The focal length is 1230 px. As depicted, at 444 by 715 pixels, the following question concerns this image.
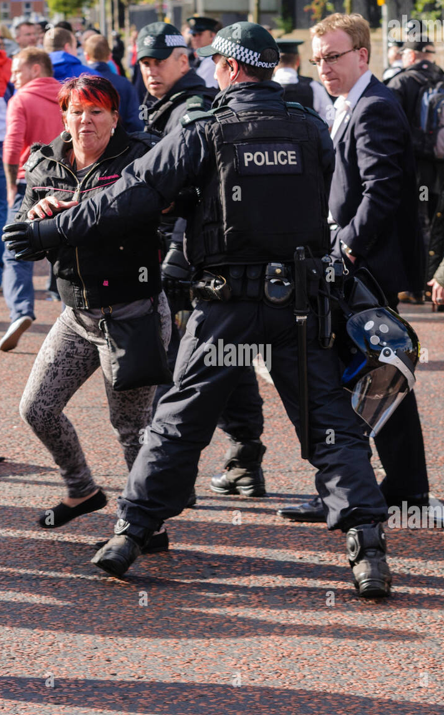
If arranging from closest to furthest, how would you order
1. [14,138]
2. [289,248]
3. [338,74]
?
[289,248] → [338,74] → [14,138]

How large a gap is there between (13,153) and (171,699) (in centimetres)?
656

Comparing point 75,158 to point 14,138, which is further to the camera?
point 14,138

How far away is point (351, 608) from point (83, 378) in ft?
4.86

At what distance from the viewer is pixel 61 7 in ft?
228

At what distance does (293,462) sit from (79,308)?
6.44 feet

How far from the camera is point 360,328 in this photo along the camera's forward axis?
15.3ft

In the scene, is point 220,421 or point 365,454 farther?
point 220,421

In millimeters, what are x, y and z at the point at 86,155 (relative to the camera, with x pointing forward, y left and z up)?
(4823, 527, 788)

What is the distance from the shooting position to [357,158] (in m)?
5.32

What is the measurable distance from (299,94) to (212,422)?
712 cm

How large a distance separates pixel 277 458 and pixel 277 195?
2291mm

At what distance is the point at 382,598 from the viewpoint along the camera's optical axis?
4.49m

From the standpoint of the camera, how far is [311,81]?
37.7ft

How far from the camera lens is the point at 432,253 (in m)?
5.55

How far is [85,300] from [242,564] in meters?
1.22

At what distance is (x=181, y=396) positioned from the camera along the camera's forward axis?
15.1 ft

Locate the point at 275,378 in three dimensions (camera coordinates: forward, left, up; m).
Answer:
(4.67, -0.20, -0.08)

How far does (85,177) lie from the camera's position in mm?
4794

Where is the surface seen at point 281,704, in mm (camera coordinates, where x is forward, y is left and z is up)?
(3591, -175, -1021)

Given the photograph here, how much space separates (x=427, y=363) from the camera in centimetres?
875

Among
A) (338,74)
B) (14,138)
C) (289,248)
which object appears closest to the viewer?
(289,248)

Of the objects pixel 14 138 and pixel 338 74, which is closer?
pixel 338 74
